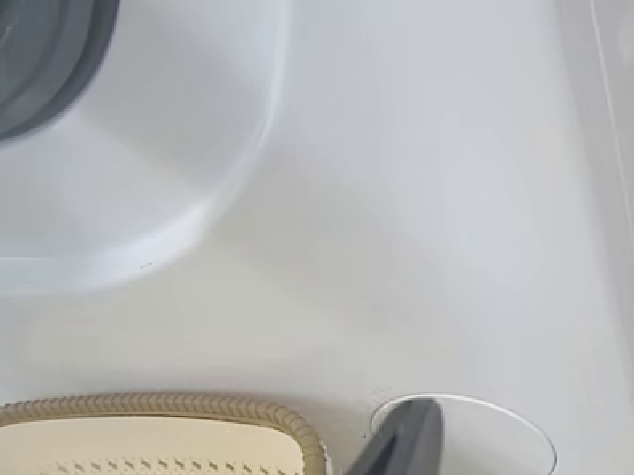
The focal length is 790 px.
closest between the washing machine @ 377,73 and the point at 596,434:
the washing machine @ 377,73
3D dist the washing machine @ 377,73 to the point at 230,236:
0.114 meters
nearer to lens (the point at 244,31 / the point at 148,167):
the point at 244,31
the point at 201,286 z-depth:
0.382 meters
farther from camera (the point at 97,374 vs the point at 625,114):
the point at 97,374
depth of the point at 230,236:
0.350 meters
